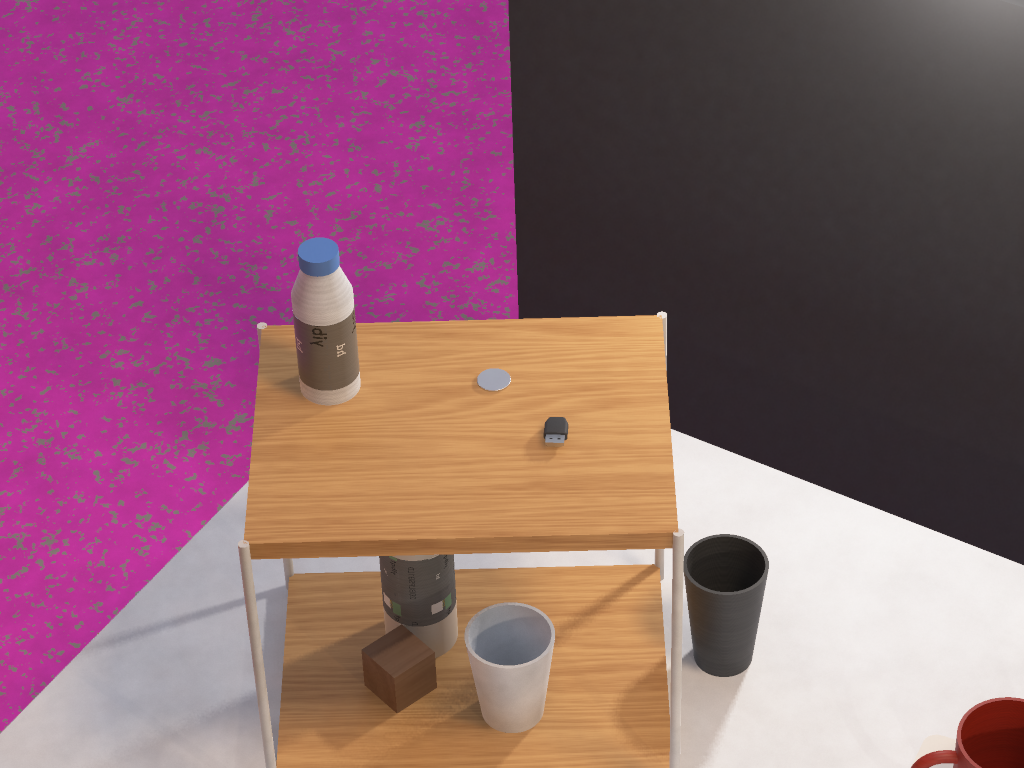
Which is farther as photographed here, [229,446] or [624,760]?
[229,446]

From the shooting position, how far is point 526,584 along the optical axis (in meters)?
2.42

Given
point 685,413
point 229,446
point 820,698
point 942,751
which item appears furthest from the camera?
point 229,446

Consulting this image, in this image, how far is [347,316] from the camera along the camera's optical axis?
213.7cm

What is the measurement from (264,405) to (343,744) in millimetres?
296

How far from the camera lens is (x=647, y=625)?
7.810 feet

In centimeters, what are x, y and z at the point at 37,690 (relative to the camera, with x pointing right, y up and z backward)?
(-53.9, -34.8, -327.0)

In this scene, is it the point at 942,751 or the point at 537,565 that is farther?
the point at 537,565

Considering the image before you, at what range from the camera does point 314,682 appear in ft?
7.68

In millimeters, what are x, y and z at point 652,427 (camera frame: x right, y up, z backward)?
(105, -33, -2154)

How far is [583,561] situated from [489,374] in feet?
1.03

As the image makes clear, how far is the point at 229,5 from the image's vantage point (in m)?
4.30

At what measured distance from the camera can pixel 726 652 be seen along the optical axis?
2333 millimetres

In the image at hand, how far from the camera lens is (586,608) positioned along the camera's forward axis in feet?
7.86

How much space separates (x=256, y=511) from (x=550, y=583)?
0.40 meters

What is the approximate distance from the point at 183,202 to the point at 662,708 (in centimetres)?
180.1

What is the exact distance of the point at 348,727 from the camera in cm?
230.5
